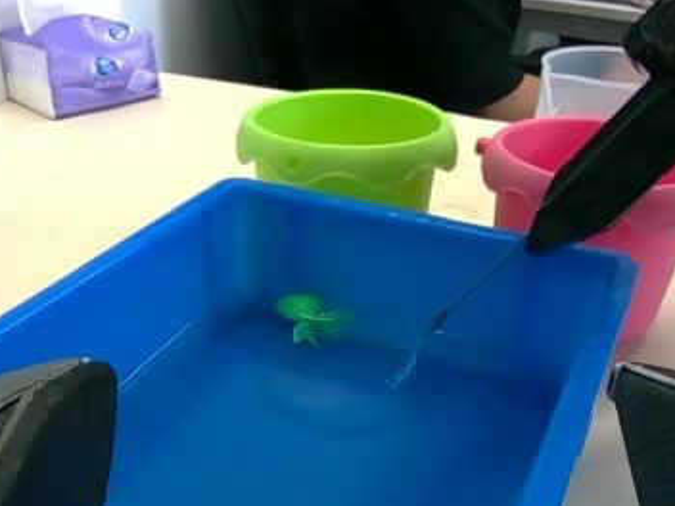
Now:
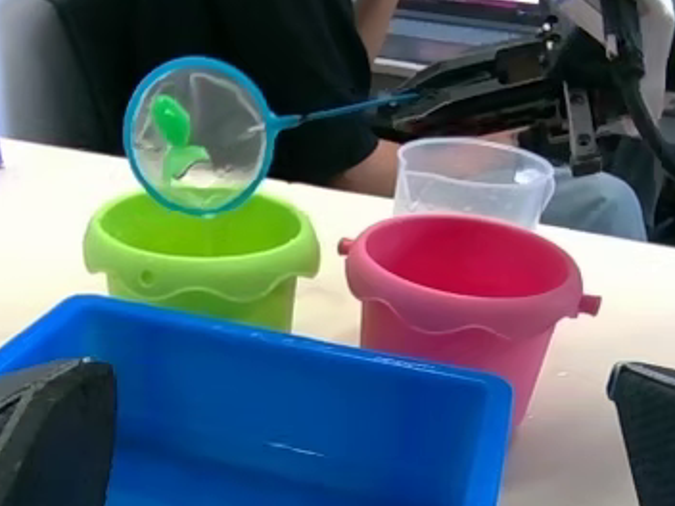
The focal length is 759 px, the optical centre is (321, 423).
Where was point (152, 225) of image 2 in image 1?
[301, 118]
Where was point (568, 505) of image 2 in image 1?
out of view
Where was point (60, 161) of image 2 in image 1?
[213, 93]
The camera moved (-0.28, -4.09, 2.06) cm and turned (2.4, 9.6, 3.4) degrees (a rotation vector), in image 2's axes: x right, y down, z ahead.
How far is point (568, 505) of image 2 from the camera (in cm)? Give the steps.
In image 1: out of view, so can't triangulate
Depth ≈ 35.4 cm
